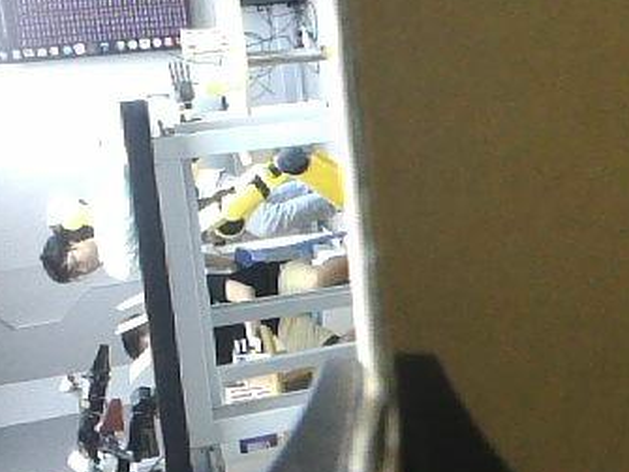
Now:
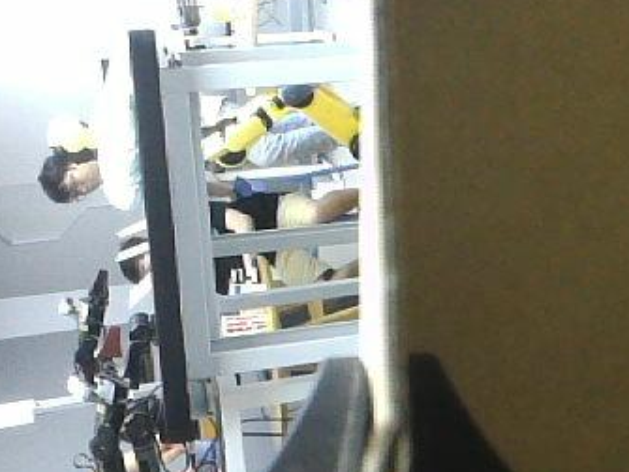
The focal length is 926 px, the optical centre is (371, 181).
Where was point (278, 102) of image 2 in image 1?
[275, 170]
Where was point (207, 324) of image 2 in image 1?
[209, 391]
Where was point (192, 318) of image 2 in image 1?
[193, 385]
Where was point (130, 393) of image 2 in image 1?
[133, 467]
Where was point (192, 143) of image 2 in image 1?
[187, 211]
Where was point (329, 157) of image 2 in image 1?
[328, 223]
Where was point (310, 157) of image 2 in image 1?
[310, 225]
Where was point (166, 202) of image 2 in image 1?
[163, 271]
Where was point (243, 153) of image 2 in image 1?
[241, 222]
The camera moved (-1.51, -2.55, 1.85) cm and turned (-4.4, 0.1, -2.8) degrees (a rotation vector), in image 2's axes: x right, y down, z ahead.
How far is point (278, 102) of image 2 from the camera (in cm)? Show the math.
Match in image 1: (275, 170)
Lens distortion: small
With the camera's turn undone = (275, 170) rotated by (4.4, -0.1, 2.8) degrees = (275, 94)
Parallax in y = 94 − 102 = -8 px, too small to triangulate
Estimated depth ≈ 326.0 cm
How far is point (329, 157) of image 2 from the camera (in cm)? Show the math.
Match in image 1: (328, 223)
Lens distortion: small
With the camera's turn undone = (328, 223) rotated by (4.4, -0.1, 2.8) degrees = (326, 150)
Parallax in y = 150 − 157 = -7 px, too small to triangulate
Estimated depth ≈ 378.5 cm
